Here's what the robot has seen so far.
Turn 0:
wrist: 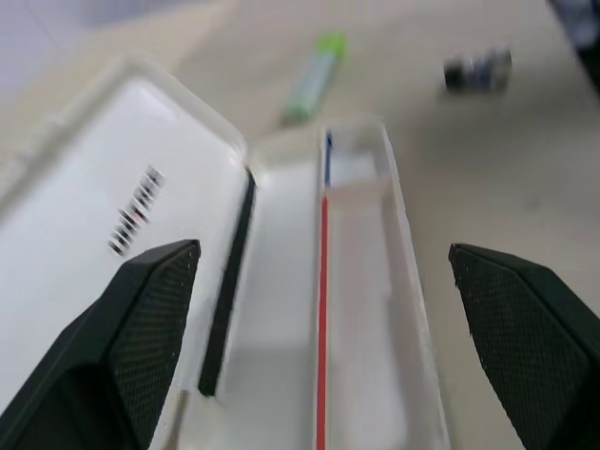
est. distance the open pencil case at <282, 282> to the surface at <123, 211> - 8.0 cm
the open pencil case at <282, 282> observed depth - 18.3 cm
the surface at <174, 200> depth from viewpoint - 19.0 cm
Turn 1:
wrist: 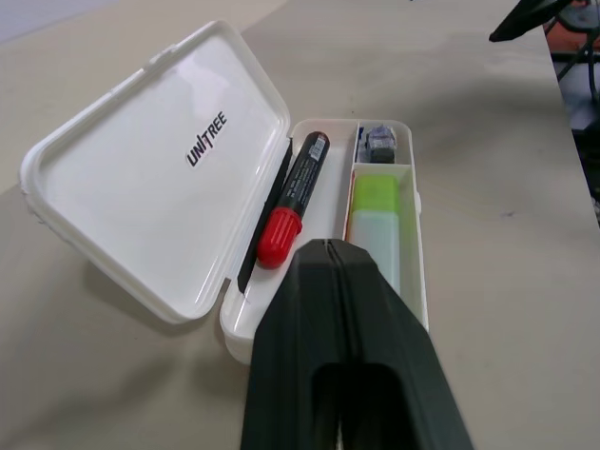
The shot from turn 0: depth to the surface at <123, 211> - 16.6 cm
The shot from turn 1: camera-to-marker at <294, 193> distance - 22.0 cm
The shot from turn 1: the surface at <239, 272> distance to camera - 17.7 cm
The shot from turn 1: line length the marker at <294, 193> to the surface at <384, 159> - 7.5 cm
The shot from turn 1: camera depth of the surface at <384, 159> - 25.5 cm
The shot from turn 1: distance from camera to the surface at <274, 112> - 28.1 cm
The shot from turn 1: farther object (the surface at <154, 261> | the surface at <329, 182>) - the surface at <329, 182>
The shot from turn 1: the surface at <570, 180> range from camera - 24.3 cm
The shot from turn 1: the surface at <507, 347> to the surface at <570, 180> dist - 14.7 cm
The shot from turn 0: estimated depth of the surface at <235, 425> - 14.1 cm
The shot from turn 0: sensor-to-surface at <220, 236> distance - 19.7 cm
